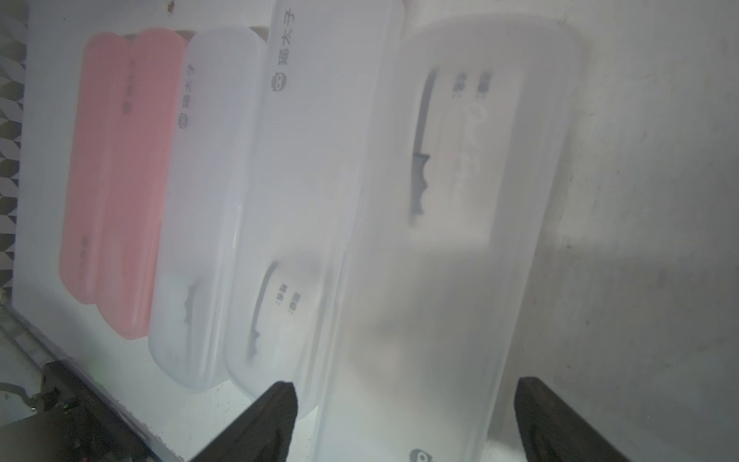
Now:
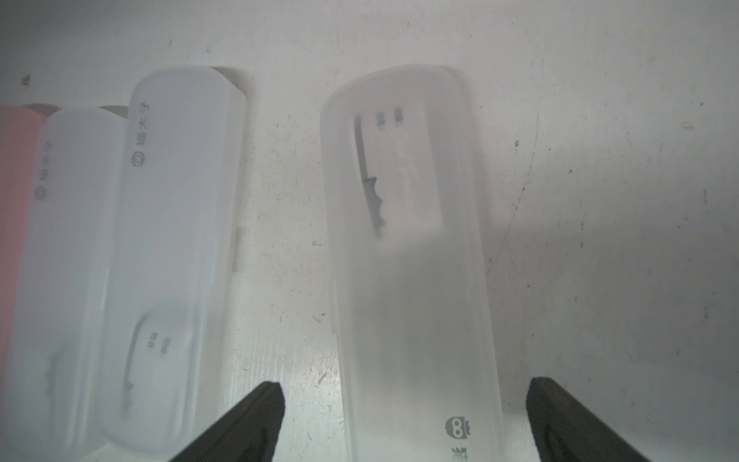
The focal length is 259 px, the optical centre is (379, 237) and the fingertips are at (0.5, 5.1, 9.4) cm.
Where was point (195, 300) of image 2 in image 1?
[329, 259]
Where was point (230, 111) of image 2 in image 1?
[390, 28]
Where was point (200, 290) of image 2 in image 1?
[335, 247]
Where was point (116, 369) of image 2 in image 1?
[244, 314]
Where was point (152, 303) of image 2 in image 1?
[284, 252]
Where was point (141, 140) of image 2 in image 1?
[283, 59]
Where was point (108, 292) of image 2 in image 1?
[240, 231]
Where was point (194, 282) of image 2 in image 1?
[329, 237]
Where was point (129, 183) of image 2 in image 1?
[268, 111]
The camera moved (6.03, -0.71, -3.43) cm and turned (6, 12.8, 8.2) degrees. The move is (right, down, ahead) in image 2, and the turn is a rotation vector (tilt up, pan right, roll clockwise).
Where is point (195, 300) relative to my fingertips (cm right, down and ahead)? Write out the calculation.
Match in image 1: (329, 259)
Lens distortion: small
Corrected for the turn = (329, 259) rotated by (-6, -12.8, -8.2) degrees = (270, 301)
Parallax in x = 270 - 195 = 75 px
Pixels from centre = 270 - 379 = -109 px
Depth = (focal length * move right - pixels from centre * move ahead) / parallax = (259 * 6.03 - (-109) * (-3.43)) / 75 = (1561.77 - 373.87) / 75 = 1187.9 / 75 = 15.8 cm
Right of the camera ≈ -11.3 cm
Down from the camera ≈ 3.6 cm
Offset = (right, down, depth) - fingertips = (-11.3, 3.6, 15.8) - (0.5, 5.1, 9.4) = (-11.8, -1.5, 6.4) cm
Is that point where the fingertips would close? no
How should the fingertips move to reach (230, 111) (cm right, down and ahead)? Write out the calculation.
Match in image 1: (390, 28)
Lens distortion: small
Corrected for the turn = (390, 28) rotated by (-6, -12.8, -8.2) degrees = (306, 69)
Parallax in x = 306 - 230 = 76 px
Pixels from centre = 306 - 379 = -73 px
Depth = (focal length * move right - pixels from centre * move ahead) / parallax = (259 * 6.03 - (-73) * (-3.43)) / 76 = (1561.77 - 250.39) / 76 = 1311.38 / 76 = 17.3 cm
Right of the camera ≈ -10.1 cm
Down from the camera ≈ -7.9 cm
Offset = (right, down, depth) - fingertips = (-10.1, -7.9, 17.3) - (0.5, 5.1, 9.4) = (-10.6, -13.0, 7.9) cm
Is that point where the fingertips would close? no
